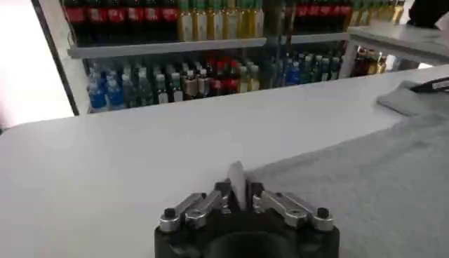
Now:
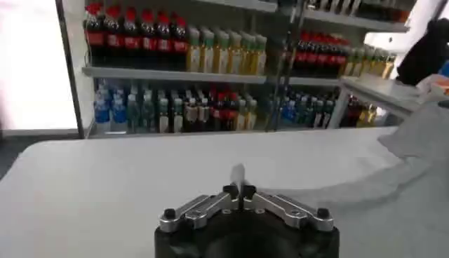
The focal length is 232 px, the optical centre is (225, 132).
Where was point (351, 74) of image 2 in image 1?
[357, 24]
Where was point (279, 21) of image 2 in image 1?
out of view
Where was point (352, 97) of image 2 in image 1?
[359, 50]
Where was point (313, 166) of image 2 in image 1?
[338, 119]
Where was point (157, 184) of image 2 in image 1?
[161, 157]
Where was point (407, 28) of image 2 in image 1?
out of view
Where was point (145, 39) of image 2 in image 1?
[130, 9]
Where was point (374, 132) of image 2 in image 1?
[397, 78]
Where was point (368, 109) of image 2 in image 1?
[377, 62]
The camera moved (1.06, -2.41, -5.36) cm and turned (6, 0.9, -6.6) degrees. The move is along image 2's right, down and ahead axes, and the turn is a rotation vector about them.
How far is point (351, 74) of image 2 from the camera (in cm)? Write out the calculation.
Match in image 1: (357, 24)
Lens distortion: small
With the camera's turn undone = (357, 24) rotated by (-6, -0.9, 6.6) degrees = (357, 68)
Parallax in x = 357 - 351 = 6 px, too small to triangulate
Depth ≈ 148.5 cm
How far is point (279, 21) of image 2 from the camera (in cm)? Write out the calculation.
Match in image 1: out of view, so can't triangulate
Depth ≈ 115.8 cm
